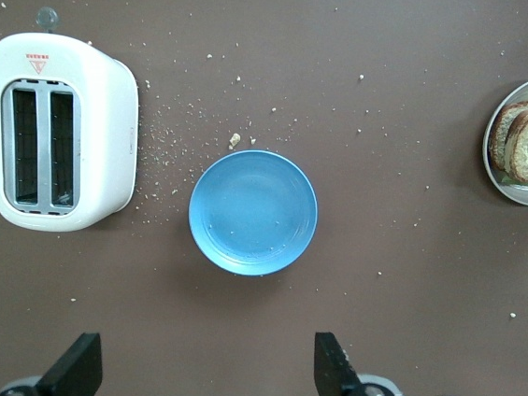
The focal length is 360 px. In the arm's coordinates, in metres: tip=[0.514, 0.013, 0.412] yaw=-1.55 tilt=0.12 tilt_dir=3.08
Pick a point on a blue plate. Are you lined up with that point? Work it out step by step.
Blue plate: at (252, 205)
Where the gripper would land: (227, 189)
Gap right in the image ≈ 0.038 m
Gap up in the image ≈ -0.025 m
Image right, in the arm's axes = (cos(yaw), sin(yaw)) = (cos(-1.55), sin(-1.55)) = (0.021, -1.000)
Image up, in the arm's axes = (-sin(yaw), cos(yaw)) = (1.000, 0.021)
Move = gap right * image right + gap up * image up = 0.038 * (0.021, -1.000) + (-0.025) * (1.000, 0.021) = (-0.024, -0.039) m
New position = tip + move = (0.514, 0.013) + (-0.024, -0.039) = (0.490, -0.026) m
Length of the move = sqrt((-0.024)^2 + (-0.039)^2) = 0.046 m
Lined up (within 0.02 m)? 0.046 >= 0.02, so no
